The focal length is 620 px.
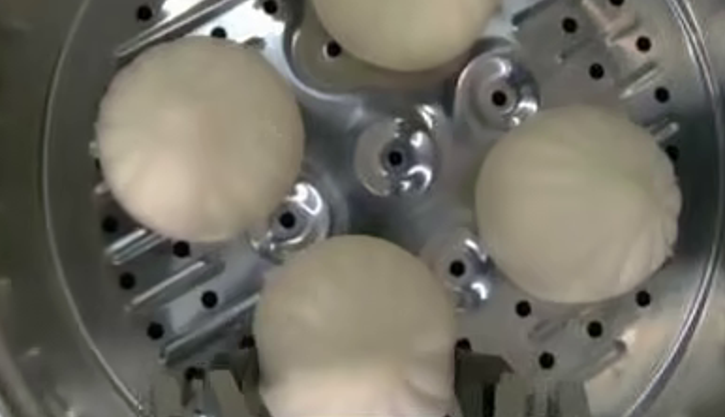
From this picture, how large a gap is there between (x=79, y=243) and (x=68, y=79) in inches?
2.52

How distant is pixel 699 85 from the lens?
0.243 m

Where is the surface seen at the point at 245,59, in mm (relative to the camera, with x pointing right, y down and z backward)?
(-42, -53, -217)

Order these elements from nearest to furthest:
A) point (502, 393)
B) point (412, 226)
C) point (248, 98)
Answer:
point (502, 393) < point (248, 98) < point (412, 226)

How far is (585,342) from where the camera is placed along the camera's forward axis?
253 mm

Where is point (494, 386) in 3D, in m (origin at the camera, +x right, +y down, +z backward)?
(0.040, 0.055, -0.191)

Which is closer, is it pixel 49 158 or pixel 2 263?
pixel 2 263

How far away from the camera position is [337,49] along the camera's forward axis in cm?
25.6

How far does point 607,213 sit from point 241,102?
0.426 feet

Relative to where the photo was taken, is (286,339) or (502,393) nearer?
(502,393)

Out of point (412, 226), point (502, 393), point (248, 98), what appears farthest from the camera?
point (412, 226)

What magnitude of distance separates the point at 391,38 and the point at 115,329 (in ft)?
0.504

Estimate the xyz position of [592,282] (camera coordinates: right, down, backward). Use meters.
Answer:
(0.081, 0.026, -0.223)

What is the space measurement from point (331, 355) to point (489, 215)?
3.17 inches

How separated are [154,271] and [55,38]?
97 millimetres

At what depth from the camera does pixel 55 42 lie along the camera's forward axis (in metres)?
0.226

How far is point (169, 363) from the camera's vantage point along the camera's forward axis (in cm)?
24.1

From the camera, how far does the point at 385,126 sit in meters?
0.251

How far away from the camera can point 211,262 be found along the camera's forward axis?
24.5 centimetres

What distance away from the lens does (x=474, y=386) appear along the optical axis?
0.658ft

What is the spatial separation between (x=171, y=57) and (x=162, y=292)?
92 millimetres

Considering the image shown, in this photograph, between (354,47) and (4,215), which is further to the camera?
(354,47)

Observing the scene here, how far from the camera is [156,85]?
20.4 cm
